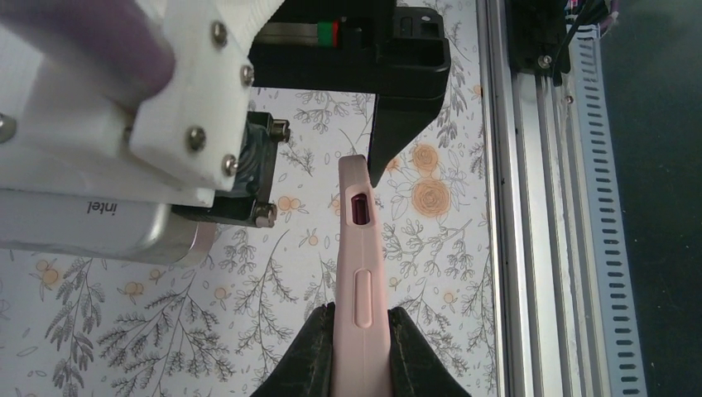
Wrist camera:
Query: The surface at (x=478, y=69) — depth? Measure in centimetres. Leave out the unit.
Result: 39.3
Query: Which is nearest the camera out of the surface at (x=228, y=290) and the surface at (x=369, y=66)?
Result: surface at (x=369, y=66)
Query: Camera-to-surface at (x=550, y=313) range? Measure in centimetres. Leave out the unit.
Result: 34.4
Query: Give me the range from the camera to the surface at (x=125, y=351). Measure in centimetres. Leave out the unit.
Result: 27.7
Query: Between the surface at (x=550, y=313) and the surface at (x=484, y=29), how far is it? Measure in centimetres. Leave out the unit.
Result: 31.2
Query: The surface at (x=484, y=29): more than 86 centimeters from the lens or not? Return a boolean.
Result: false
